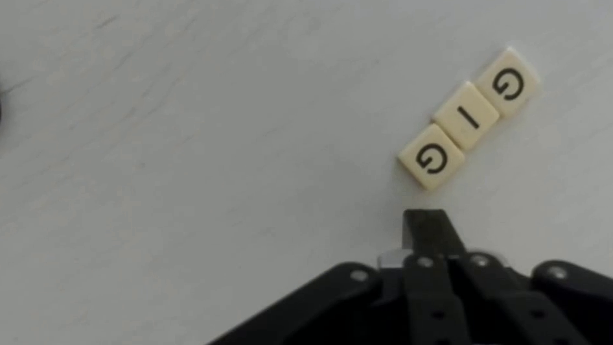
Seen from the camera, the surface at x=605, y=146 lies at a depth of 17.8 centimetres.
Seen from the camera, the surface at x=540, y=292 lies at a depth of 10.3 centimetres.
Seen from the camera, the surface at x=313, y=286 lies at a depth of 11.5 centimetres.
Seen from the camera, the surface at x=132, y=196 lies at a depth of 17.0 centimetres.
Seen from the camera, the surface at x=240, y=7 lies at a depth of 15.9 centimetres.
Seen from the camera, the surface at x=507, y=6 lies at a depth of 16.4 centimetres.
